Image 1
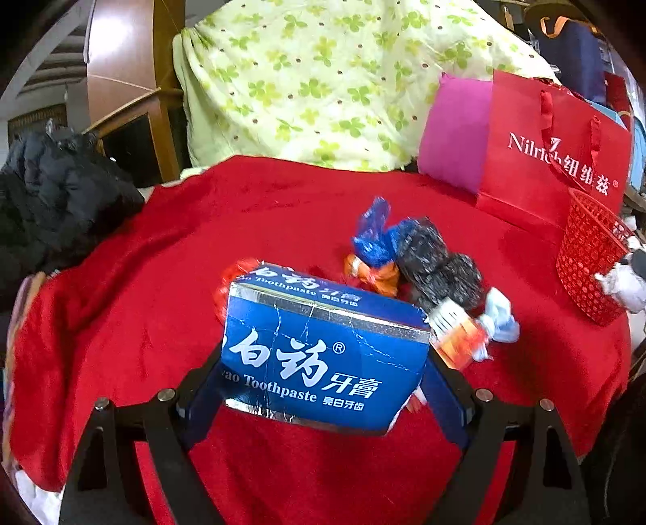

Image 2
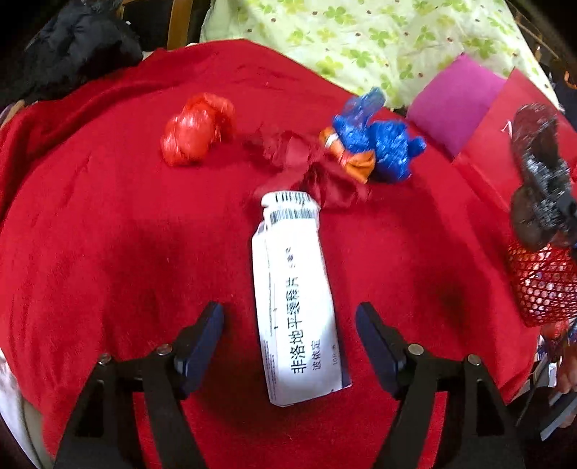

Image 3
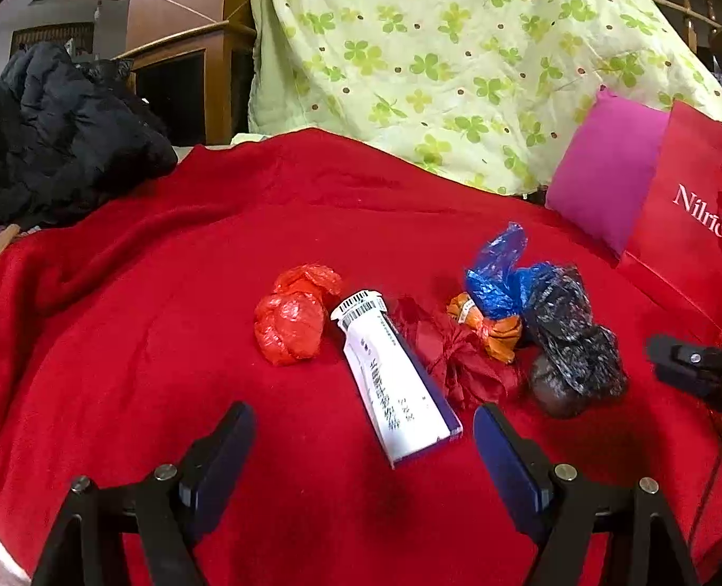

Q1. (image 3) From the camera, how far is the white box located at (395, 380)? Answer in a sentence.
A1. Its depth is about 7 inches.

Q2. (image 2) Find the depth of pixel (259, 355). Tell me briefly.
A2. Close to 5 inches.

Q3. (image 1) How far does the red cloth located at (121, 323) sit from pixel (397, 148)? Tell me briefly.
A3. Around 39 inches.

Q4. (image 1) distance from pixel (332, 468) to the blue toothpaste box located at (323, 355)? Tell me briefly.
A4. Roughly 5 inches in a straight line.

